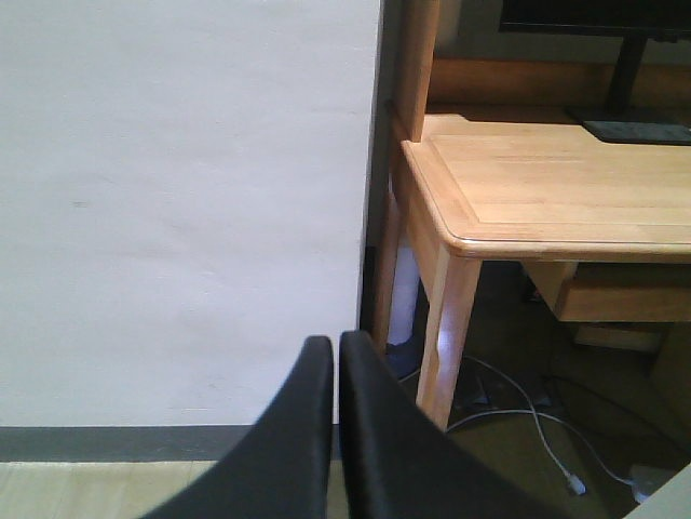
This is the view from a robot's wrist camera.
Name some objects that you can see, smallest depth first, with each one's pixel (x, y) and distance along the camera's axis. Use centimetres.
1. black monitor: [638, 22], 80.6 cm
2. white cable: [574, 482], 115.0 cm

